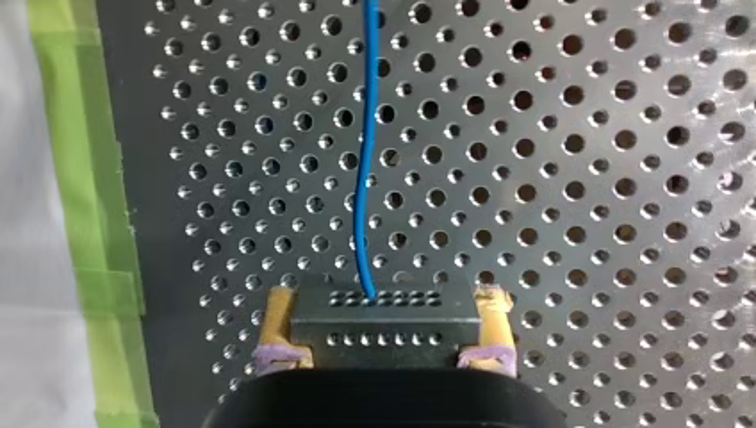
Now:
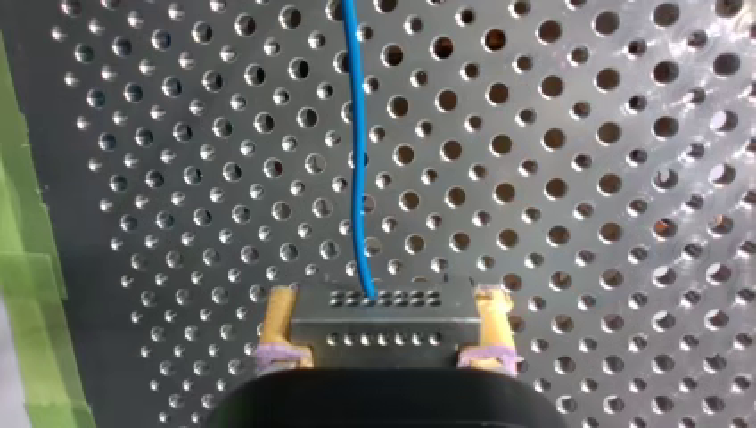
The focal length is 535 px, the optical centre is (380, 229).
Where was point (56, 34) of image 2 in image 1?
[158, 71]
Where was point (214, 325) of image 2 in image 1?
hidden
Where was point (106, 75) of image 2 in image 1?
[202, 111]
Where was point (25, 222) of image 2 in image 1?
[112, 241]
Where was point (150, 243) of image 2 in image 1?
[230, 266]
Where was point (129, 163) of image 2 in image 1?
[217, 191]
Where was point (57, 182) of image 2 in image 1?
[147, 206]
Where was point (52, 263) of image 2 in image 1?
[133, 278]
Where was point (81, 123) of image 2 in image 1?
[174, 153]
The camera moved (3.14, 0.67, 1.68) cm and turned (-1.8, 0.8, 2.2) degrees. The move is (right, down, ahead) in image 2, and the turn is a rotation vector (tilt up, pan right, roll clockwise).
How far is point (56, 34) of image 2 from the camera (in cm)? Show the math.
Match in image 1: (158, 71)
Lens distortion: small
Corrected for the turn = (158, 71) rotated by (1.8, -0.8, -2.2) degrees = (141, 60)
Disparity in x = 141 - 56 = 85 px
Pixels from centre = 141 - 380 = -239 px
Depth = (focal length · move right - pixels from centre · move ahead) / disparity = (535 · 3.14 - (-239) · 1.68) / 85 = (1679.9 - (-401.52)) / 85 = 2081.42 / 85 = 24.5 cm
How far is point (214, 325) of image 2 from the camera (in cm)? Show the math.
Match in image 1: hidden, so can't triangulate
Depth ≈ 27.1 cm
